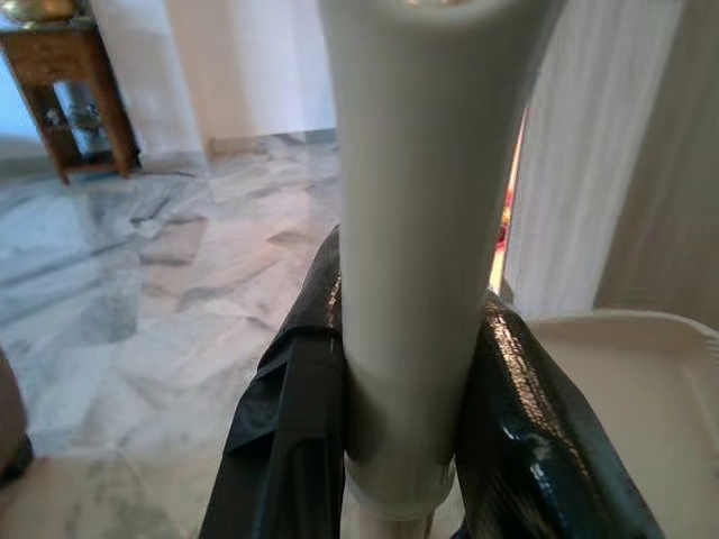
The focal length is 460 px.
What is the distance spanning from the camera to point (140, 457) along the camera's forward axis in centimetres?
95.1

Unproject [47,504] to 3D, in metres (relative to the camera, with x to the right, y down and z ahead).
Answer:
(-0.612, 0.455, 0.879)

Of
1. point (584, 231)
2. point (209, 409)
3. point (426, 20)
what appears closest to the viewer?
point (426, 20)

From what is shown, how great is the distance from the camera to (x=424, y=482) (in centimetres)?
7.9

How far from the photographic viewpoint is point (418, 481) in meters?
0.079

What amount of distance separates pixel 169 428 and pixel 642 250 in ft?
3.360

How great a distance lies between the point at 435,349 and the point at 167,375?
1.220 meters

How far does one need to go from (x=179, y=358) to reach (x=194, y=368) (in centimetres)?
6.7

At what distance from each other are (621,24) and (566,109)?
0.606 ft

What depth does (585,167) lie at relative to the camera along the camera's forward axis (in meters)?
0.825

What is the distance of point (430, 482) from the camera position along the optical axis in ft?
0.259

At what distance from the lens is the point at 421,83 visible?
0.061 m

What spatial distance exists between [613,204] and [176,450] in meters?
0.976

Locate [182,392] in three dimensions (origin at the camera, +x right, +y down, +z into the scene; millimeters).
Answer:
(-436, 295, 1094)

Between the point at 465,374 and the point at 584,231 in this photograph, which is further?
the point at 584,231

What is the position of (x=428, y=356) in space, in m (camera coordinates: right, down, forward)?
(0.009, 0.012, 0.062)

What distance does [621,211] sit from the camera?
0.749 meters

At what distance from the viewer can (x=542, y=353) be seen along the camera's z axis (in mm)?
69

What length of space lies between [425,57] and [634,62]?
2.581 feet

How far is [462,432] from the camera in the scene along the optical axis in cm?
6.9

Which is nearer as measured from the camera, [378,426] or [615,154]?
[378,426]

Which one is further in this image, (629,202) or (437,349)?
(629,202)

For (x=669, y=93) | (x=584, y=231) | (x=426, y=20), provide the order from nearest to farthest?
(x=426, y=20), (x=669, y=93), (x=584, y=231)
